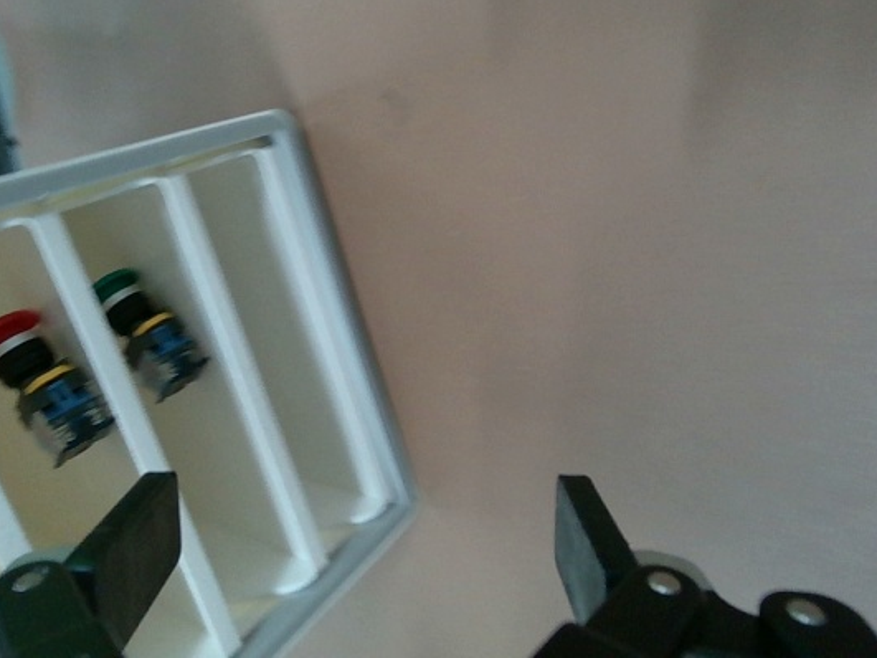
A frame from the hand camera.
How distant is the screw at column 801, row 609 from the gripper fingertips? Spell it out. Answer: ten centimetres
